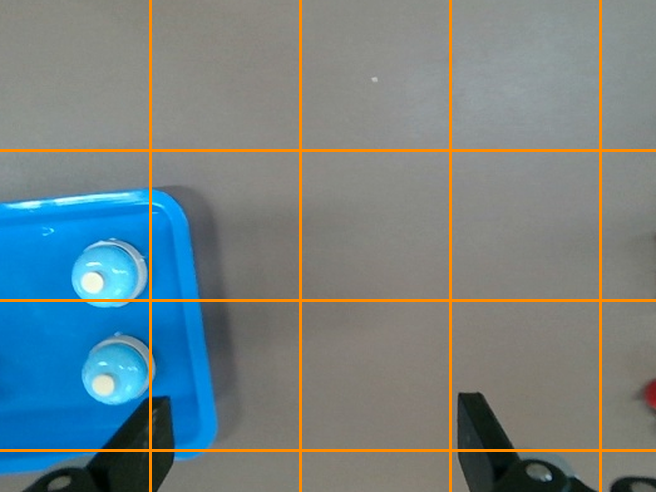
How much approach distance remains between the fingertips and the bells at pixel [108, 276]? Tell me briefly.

About 10.8 inches.

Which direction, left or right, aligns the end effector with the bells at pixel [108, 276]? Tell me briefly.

Easy: left.

